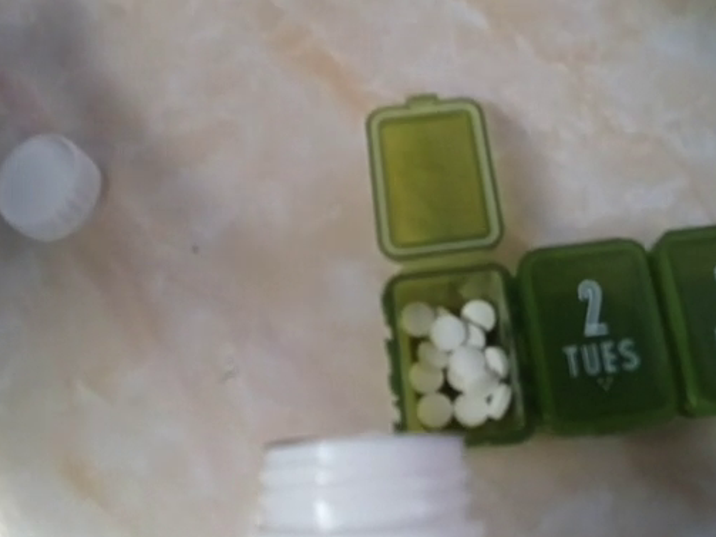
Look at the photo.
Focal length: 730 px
Between the uncapped white bottle at pixel [372, 530] and the containers at pixel [597, 338], how far is it in cm?
8.4
How far is the surface at [199, 201] away from the surface at [164, 23] in cm?
7.1
depth of the containers at pixel [597, 338]
Answer in cm.
14.4
